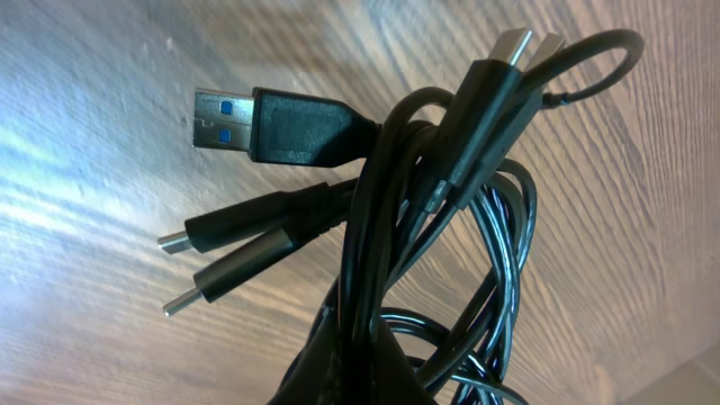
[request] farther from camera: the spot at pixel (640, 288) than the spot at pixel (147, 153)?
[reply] yes
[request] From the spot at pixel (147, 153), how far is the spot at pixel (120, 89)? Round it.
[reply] ~0.03 m
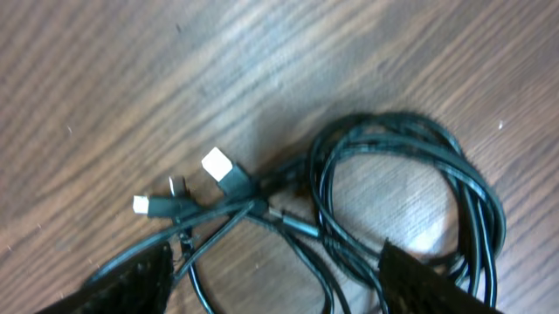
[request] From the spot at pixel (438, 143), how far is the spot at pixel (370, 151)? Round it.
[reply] ~0.04 m
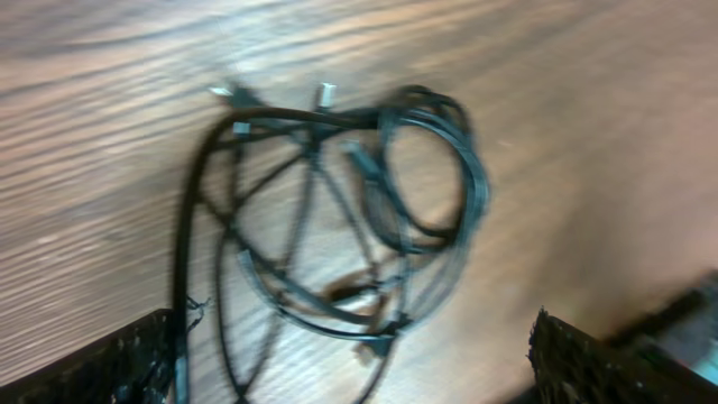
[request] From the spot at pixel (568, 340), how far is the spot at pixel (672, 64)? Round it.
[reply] ~0.33 m
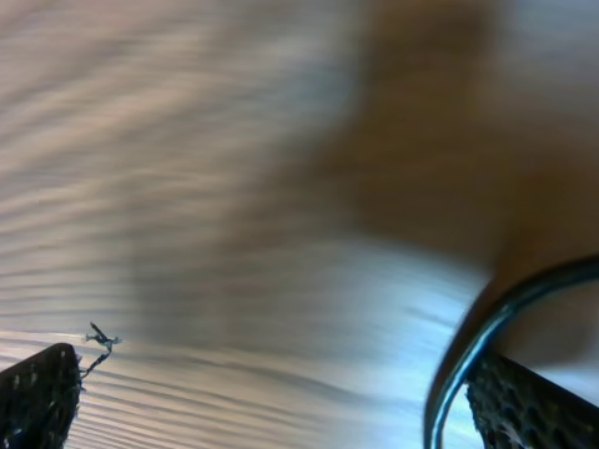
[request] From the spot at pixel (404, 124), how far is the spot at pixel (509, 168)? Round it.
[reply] ~0.02 m
